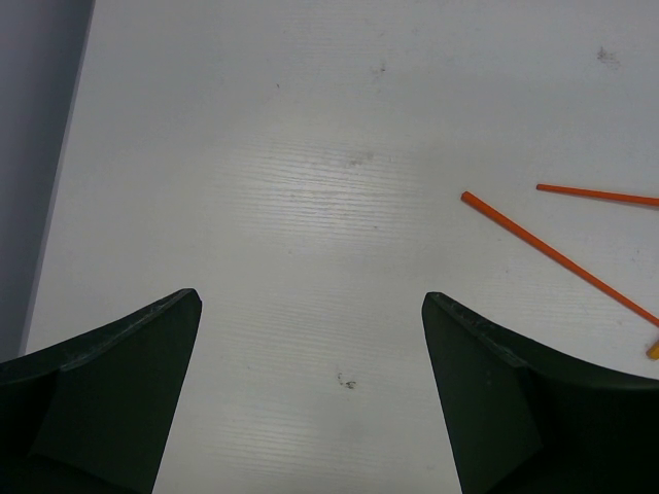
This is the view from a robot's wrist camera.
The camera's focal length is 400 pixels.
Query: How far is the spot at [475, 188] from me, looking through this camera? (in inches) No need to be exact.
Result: Estimated at 13 in.
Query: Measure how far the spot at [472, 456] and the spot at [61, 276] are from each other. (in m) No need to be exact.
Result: Straight line: 0.37 m.
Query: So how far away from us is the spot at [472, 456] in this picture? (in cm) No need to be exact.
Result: The camera is 10 cm from the spot at [472, 456].
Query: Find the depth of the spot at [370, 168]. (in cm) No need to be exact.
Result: Depth: 35 cm.
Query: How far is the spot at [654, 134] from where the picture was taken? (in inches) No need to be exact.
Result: Close to 13 in.
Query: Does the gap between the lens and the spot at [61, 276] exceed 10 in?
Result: yes
